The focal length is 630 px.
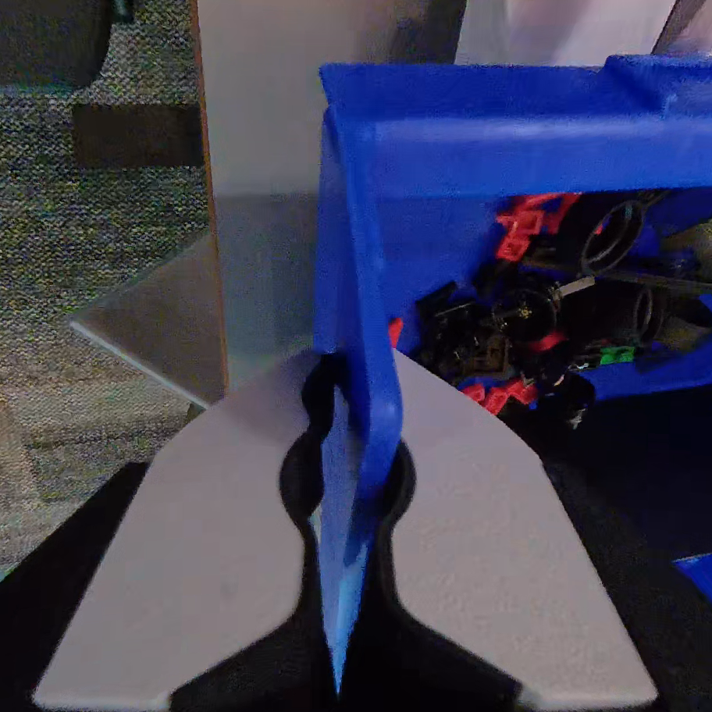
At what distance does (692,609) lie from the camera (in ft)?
0.23

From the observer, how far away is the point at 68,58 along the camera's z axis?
0.23m

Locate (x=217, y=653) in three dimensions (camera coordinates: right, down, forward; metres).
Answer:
(-0.015, 0.032, 0.065)

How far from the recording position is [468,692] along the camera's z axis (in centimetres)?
6.4

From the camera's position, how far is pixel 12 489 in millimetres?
1076

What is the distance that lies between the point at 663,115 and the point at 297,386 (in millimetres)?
87

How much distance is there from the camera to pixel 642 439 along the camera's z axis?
9.86 inches

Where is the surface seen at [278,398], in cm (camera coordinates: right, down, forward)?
(-1.4, 0.8, 11.0)

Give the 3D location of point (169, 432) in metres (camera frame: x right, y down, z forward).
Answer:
(-0.331, 0.143, 1.101)

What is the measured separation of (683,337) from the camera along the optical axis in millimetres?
229

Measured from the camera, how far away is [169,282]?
626 mm

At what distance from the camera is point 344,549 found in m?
0.12

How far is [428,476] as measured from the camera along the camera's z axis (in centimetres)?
9.1

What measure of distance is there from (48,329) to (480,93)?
3.158 feet
